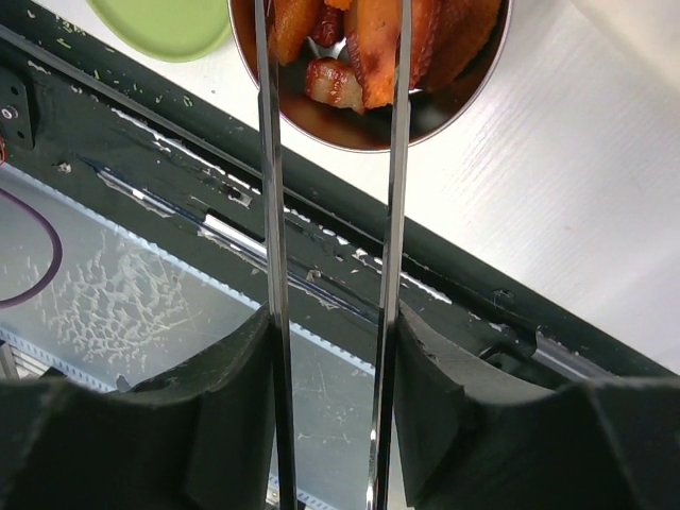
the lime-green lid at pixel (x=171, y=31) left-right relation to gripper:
left
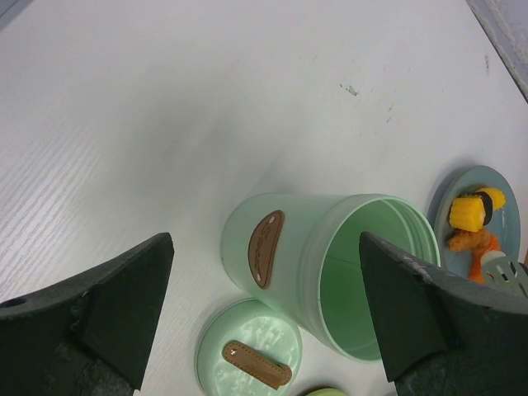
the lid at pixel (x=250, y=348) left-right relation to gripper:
left
